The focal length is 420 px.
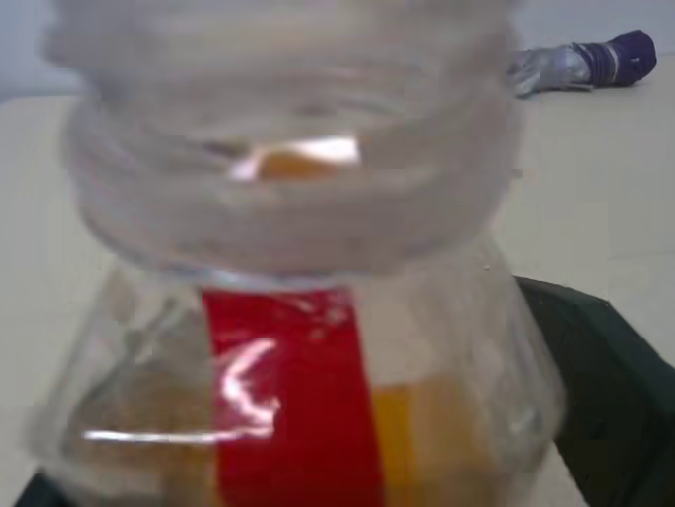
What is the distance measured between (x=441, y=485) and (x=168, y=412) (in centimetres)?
7.2

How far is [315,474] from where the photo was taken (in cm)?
6.7

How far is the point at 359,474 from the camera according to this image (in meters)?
0.06

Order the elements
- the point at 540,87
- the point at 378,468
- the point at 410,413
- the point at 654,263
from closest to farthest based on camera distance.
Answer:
1. the point at 378,468
2. the point at 410,413
3. the point at 654,263
4. the point at 540,87

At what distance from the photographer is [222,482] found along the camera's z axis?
0.08 m

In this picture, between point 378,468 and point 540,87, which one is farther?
point 540,87

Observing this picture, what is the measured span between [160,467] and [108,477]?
0.064ft

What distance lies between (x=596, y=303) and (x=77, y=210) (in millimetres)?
321

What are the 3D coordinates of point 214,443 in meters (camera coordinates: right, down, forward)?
(-0.031, 0.045, 0.099)

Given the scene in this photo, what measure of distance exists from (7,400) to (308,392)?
183 millimetres

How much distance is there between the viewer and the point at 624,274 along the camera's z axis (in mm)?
229

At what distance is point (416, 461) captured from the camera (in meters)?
0.07

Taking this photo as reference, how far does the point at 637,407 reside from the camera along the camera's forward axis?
65 millimetres

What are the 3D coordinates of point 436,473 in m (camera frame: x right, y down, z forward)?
(0.016, 0.037, 0.070)

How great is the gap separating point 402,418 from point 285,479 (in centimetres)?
3.0

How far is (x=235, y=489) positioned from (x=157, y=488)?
14 mm

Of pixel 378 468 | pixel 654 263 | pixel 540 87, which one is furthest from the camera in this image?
pixel 540 87

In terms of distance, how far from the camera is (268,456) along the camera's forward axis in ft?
0.32

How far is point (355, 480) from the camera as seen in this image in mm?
62

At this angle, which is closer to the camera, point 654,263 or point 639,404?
point 639,404

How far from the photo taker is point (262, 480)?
0.286ft

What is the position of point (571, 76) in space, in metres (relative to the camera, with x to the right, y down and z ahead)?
(0.255, -0.198, 0.460)
